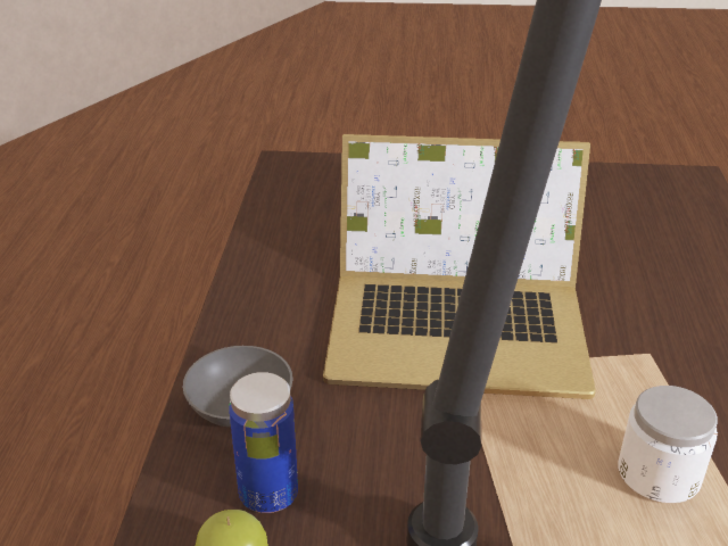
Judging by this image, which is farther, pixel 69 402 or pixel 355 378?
pixel 69 402

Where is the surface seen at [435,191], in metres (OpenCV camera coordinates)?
(0.100, -0.114, 1.254)

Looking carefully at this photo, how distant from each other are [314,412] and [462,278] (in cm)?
33.0

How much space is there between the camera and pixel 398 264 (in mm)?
1291

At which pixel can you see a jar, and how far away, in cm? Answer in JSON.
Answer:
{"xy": [264, 441], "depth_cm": 89.1}

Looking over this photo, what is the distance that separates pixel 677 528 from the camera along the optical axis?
947 mm

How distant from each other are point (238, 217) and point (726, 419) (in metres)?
0.793

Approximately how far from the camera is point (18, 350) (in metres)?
2.530

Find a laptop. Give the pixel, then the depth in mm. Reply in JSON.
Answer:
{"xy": [427, 258], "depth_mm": 1285}

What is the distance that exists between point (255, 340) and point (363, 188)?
264 millimetres

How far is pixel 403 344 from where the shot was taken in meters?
1.175

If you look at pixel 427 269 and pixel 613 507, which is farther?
pixel 427 269

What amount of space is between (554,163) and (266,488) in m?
0.604

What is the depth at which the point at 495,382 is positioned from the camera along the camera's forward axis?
111.4cm

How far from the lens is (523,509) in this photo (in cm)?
96.6

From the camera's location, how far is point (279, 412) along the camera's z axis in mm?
882

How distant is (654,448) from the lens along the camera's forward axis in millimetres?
934

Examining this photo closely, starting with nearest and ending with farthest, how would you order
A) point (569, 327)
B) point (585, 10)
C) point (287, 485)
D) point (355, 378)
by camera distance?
point (585, 10), point (287, 485), point (355, 378), point (569, 327)

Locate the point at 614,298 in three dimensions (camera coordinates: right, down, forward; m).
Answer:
(0.359, 0.037, 1.282)
